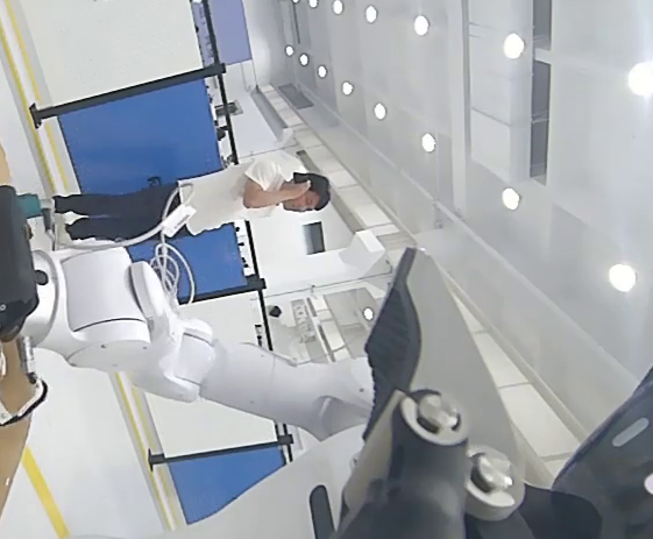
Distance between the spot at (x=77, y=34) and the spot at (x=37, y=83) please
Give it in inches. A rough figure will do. 14 in.
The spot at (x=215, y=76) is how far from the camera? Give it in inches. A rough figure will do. 117 in.
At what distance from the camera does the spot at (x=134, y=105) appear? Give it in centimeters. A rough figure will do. 297 cm.
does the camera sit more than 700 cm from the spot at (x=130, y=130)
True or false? False.
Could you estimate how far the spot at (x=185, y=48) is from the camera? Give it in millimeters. 2881 mm.
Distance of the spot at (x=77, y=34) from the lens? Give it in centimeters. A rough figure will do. 271 cm.
